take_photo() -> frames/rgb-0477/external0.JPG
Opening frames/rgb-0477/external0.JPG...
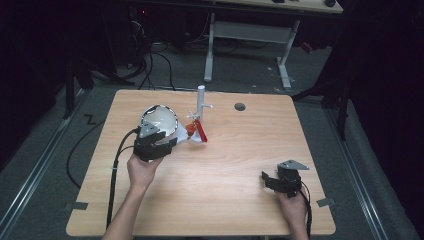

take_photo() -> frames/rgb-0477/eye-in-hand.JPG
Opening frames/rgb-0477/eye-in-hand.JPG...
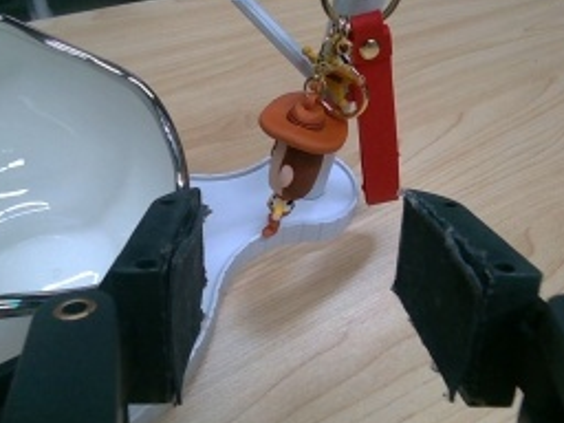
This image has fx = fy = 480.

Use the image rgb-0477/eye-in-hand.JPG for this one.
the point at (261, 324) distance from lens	8.9 inches
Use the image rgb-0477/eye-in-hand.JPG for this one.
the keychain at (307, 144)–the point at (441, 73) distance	9.7 inches
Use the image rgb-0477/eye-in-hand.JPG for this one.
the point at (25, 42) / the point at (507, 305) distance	7.4 inches
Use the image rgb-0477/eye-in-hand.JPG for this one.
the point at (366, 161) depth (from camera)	9.2 inches
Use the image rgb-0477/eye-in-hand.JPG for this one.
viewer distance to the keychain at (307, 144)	7.3 inches
